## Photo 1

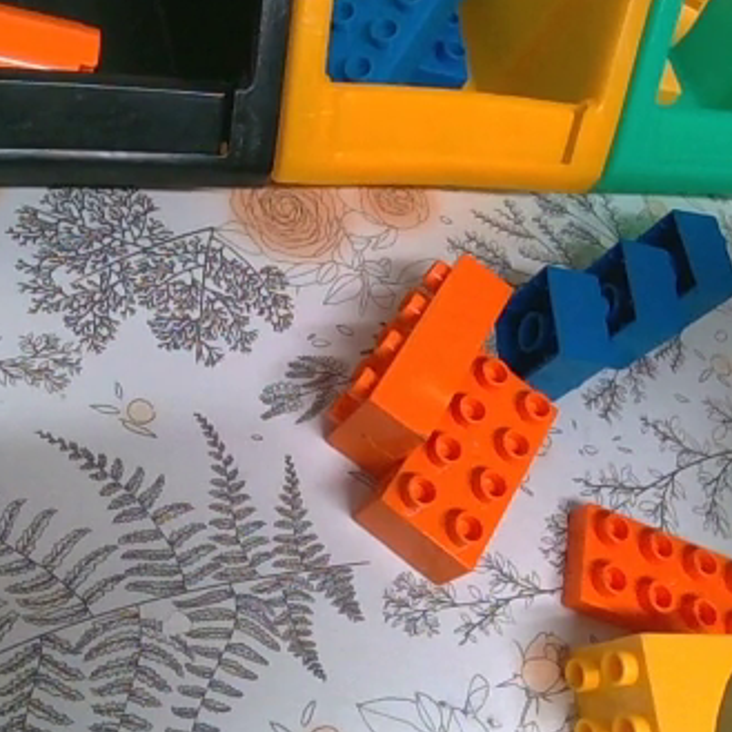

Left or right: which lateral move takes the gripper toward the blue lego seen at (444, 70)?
right
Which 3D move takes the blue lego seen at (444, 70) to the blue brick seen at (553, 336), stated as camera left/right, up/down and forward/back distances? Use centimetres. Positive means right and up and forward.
[2.6, -9.6, -3.6]
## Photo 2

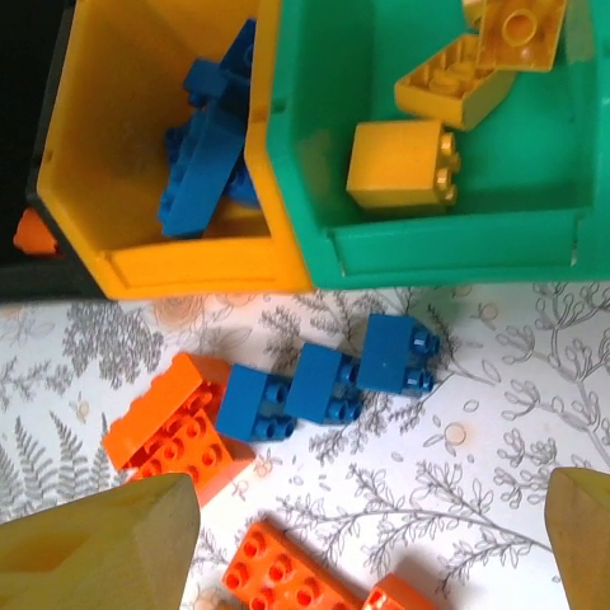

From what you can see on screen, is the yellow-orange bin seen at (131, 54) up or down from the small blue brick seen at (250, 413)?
up
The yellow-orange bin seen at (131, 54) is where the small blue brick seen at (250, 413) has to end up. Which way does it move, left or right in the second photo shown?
left
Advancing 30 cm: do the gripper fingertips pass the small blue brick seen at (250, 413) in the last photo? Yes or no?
Yes.
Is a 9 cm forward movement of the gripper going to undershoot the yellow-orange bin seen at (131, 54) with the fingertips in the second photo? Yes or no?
Yes.
